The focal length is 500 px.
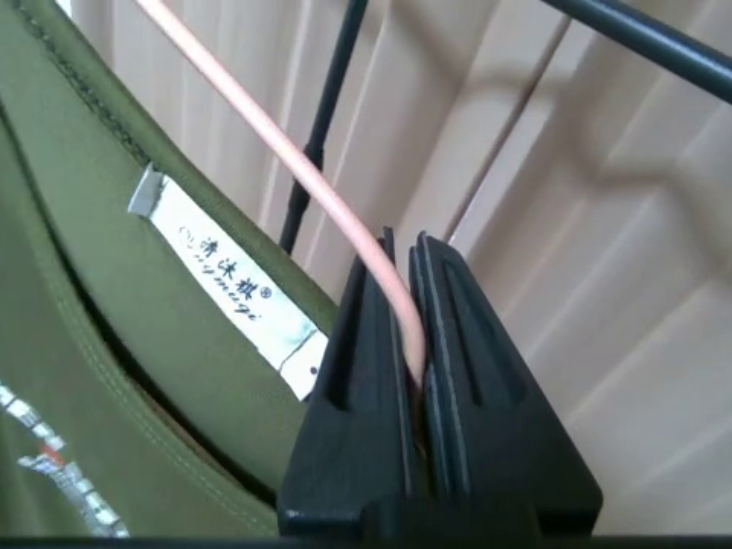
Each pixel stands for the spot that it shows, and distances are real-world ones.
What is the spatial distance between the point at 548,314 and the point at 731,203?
24.5 cm

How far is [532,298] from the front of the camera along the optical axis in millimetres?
646

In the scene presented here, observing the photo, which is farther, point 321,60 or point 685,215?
point 321,60

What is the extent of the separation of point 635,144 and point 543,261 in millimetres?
177

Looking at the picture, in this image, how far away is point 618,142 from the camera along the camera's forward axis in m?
0.499

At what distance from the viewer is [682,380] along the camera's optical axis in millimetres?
567

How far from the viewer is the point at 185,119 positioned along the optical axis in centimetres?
101.8

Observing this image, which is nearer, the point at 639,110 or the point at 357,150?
the point at 639,110

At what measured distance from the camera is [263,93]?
0.802m

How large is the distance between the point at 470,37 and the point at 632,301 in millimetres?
351

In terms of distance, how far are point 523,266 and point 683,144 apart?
0.229 m

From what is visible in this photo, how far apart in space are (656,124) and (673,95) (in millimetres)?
29

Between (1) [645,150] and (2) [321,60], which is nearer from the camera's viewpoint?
(1) [645,150]

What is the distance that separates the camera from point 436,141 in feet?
2.007

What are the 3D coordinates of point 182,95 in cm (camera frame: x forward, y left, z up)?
(99.5, 37.4, 36.5)

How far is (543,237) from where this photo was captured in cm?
59.9

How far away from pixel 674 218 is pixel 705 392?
21.7 centimetres

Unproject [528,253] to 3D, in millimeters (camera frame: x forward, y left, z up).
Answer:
(622, -208, 26)

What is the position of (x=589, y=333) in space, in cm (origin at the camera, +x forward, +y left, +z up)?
(61.4, -28.3, -7.5)

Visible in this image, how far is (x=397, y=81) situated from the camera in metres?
0.599

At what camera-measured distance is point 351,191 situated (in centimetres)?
74.8
